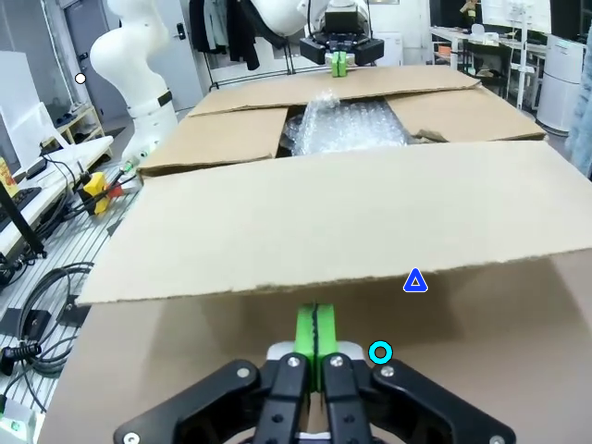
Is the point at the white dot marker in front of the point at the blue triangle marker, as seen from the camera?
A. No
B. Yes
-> A.
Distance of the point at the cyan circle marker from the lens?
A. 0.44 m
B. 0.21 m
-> B.
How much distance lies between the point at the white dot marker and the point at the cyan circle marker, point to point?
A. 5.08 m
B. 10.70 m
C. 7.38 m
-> A.
